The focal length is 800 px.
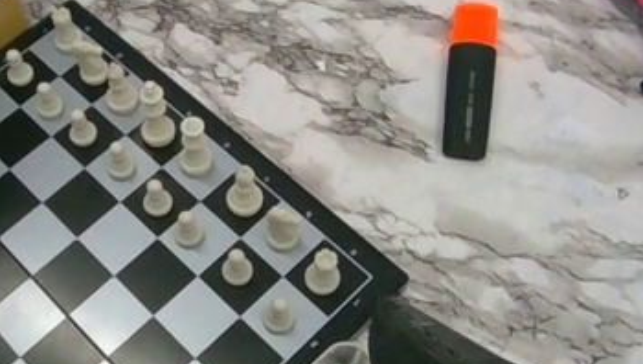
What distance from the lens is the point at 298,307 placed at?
41.1 centimetres

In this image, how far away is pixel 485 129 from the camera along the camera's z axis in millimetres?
482

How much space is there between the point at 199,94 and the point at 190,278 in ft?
0.432

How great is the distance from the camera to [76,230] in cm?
42.2

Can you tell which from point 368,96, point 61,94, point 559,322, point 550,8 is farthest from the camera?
point 550,8

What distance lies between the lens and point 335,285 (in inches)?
16.29

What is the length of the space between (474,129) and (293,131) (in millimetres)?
103

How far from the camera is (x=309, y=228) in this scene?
1.424ft

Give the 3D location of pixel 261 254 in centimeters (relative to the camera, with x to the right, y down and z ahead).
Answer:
(-3.3, 3.8, 42.4)

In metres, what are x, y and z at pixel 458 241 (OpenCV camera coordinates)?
(0.072, 0.033, 0.455)

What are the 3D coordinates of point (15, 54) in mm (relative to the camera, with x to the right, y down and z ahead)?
(-182, -77, 456)

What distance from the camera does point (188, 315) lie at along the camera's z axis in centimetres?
40.4

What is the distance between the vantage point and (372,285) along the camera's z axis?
421 millimetres

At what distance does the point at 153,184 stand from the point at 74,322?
0.084m

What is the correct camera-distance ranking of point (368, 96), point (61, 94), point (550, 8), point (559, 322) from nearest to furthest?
point (559, 322), point (61, 94), point (368, 96), point (550, 8)

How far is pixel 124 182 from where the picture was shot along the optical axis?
17.29 inches

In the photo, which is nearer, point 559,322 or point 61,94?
point 559,322

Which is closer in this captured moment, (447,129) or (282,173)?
(282,173)

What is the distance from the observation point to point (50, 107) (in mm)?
458

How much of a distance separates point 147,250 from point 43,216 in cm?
6.4

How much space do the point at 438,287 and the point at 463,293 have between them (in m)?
0.013

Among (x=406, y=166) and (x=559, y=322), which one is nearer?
(x=559, y=322)

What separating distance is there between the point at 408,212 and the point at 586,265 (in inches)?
3.74
